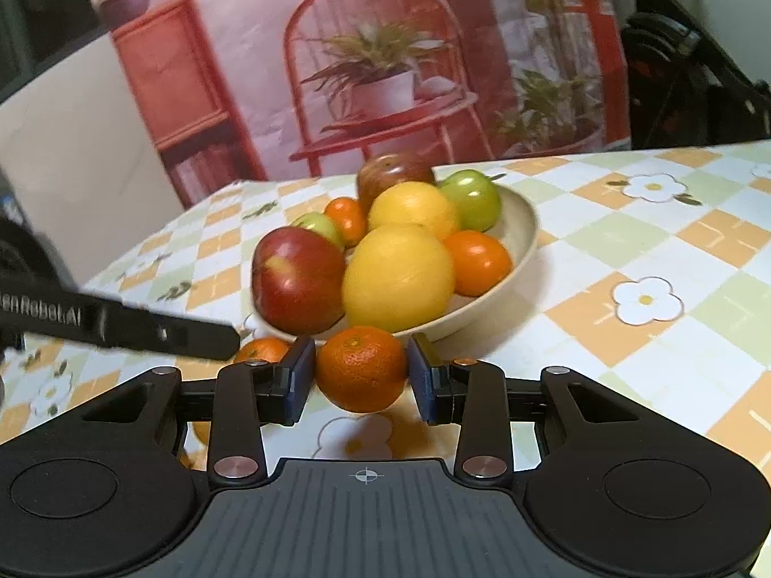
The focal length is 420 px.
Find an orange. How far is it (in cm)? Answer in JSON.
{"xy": [360, 366], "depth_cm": 13.1}
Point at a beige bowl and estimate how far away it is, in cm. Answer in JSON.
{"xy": [517, 228], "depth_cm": 26.8}
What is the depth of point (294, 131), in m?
0.909
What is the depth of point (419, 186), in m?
0.259
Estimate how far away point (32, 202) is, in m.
1.083
